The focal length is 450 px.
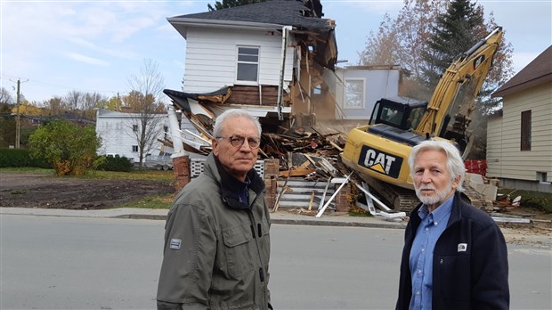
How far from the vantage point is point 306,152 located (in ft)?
56.4

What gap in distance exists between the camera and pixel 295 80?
790 inches

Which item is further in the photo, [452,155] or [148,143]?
[148,143]

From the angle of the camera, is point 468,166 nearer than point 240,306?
No

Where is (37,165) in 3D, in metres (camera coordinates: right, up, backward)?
(-20.94, -0.90, -39.81)

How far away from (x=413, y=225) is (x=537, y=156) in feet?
61.6

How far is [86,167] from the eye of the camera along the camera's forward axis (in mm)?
28438

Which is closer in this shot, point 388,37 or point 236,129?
point 236,129

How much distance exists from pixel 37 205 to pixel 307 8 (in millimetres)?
15167

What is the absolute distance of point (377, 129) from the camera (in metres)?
13.8

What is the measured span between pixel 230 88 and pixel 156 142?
29943 millimetres

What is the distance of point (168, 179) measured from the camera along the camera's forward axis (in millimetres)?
28141

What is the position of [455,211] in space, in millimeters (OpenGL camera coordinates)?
(1005, -317, -2537)

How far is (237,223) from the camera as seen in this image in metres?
2.38

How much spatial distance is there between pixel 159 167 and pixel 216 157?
4428cm

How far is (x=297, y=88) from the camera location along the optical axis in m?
20.6

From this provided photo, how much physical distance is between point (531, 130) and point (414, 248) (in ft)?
64.7

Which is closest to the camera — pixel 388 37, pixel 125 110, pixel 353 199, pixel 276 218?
pixel 276 218

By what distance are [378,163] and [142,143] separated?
3235cm

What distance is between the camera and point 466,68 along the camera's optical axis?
15016mm

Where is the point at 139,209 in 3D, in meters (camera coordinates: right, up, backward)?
(-4.15, -1.66, -13.74)

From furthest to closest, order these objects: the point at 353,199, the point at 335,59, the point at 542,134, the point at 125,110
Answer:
the point at 125,110 > the point at 335,59 > the point at 542,134 > the point at 353,199

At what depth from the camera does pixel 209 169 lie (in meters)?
2.49
